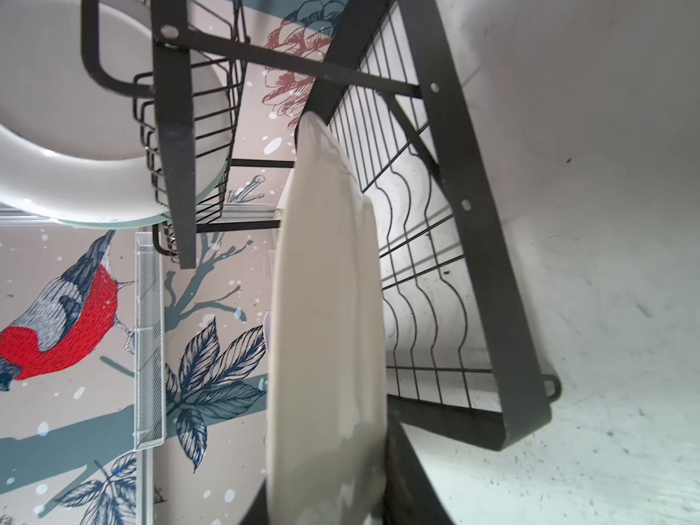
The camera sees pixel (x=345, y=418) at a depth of 0.069 m.
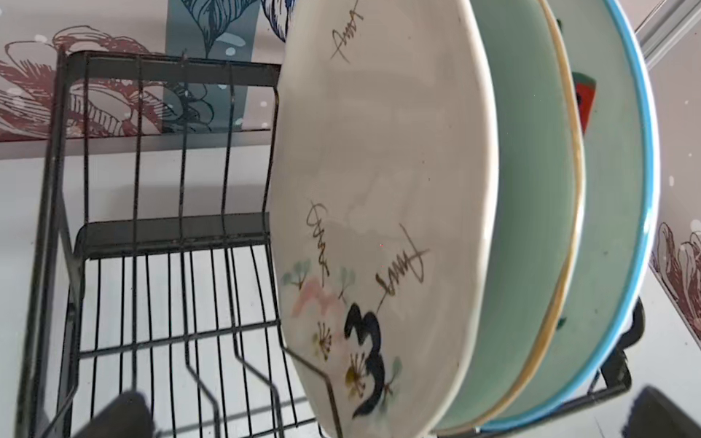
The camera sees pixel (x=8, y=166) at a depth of 0.469 m.
